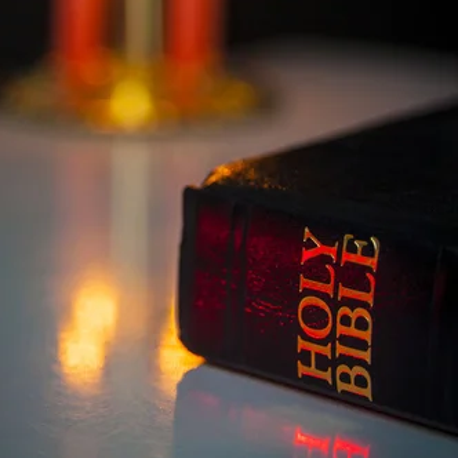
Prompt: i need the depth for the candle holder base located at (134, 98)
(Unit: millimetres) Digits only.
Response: 759

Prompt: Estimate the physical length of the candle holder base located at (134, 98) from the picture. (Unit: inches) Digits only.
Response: 4.1

